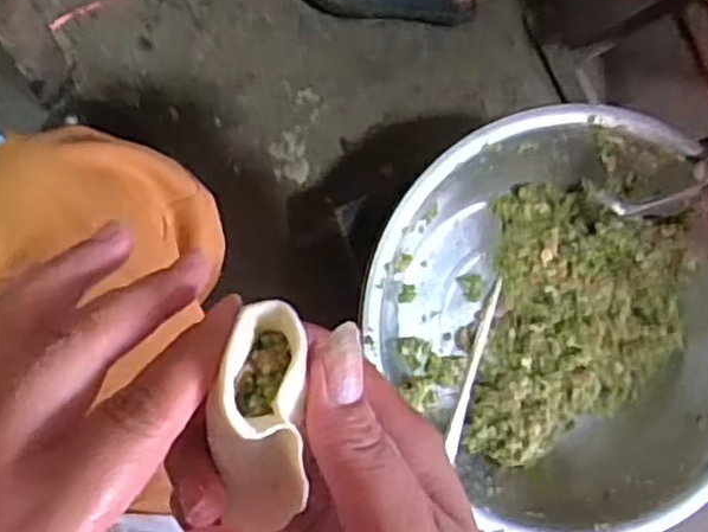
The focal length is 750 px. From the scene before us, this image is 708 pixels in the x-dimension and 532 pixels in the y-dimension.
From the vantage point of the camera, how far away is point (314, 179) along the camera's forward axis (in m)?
0.94

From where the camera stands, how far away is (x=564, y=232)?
26.96 inches

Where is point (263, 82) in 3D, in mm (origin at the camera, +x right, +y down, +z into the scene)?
(-119, -226, 931)

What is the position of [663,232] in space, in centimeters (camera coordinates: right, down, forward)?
(26.0, -2.7, 70.0)

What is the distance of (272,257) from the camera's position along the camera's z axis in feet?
2.98

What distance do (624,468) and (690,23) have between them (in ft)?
2.16

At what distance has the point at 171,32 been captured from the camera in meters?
0.91

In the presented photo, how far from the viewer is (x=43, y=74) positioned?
76.1 cm

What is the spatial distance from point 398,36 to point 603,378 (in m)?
0.50

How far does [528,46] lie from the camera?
100.2 centimetres

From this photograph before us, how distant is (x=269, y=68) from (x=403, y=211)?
425 mm

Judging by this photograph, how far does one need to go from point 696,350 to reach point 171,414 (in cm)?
62.6

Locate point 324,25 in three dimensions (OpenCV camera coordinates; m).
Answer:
(-0.045, -0.300, 0.957)

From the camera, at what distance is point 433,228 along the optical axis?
0.67 m

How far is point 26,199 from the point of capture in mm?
372

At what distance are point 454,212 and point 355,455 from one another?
484 mm

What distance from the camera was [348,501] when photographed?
0.655 ft

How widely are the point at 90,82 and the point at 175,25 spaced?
126mm
